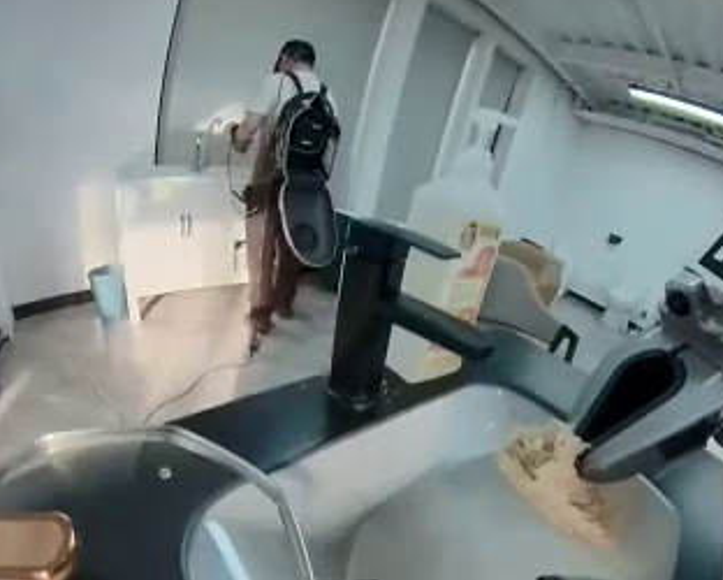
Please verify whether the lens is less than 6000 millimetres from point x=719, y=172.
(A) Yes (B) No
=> A
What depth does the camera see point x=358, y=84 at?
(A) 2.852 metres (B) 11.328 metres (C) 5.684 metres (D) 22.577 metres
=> A
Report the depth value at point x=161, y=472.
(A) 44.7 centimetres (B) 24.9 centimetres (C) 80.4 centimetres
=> B
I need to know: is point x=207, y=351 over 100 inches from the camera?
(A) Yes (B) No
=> B
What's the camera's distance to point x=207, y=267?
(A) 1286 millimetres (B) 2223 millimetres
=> B
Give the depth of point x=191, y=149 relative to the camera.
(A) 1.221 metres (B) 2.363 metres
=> B
